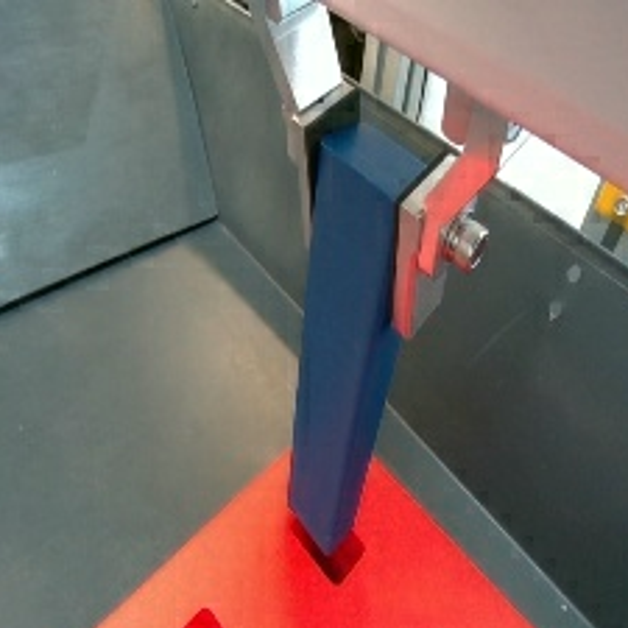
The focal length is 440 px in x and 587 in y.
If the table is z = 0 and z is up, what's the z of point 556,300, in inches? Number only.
4.5

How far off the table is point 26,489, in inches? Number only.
0.0

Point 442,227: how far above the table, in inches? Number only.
8.0

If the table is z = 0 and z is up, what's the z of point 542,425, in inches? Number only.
2.4

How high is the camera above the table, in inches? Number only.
10.2

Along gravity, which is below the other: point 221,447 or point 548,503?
point 221,447

